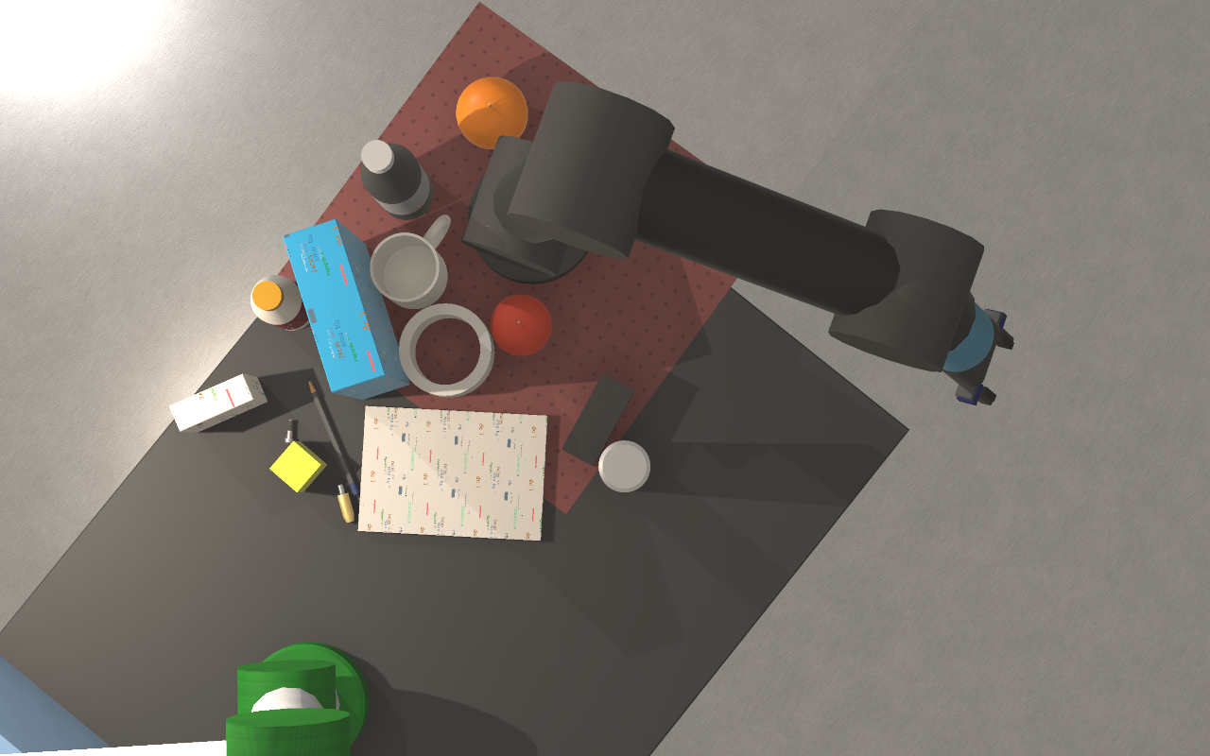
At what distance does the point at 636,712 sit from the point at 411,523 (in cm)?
32.1

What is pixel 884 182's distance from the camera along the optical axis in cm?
278.3

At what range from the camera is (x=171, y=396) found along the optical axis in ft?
9.107

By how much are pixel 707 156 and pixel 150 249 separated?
93.9 cm

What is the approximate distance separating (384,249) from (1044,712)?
1504 mm

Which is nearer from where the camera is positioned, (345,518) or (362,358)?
(362,358)

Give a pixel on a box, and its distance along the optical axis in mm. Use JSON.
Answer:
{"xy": [345, 311], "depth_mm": 1654}

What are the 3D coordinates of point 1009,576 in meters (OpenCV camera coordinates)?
(0.662, 0.326, 2.749)

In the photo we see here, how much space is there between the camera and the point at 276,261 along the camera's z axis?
2.786 m

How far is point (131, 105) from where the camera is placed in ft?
9.190

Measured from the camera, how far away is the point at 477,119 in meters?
1.794

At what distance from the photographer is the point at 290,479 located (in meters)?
1.805

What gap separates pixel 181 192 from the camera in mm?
2793

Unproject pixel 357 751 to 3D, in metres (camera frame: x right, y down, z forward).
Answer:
(-0.270, 0.408, 1.829)

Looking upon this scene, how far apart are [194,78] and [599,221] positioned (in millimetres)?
1659

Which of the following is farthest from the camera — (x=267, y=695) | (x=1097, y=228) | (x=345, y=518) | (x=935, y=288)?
(x=1097, y=228)

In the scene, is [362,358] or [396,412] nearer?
[362,358]

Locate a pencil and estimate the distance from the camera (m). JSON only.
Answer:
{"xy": [334, 439], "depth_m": 1.840}

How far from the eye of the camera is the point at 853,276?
1431mm
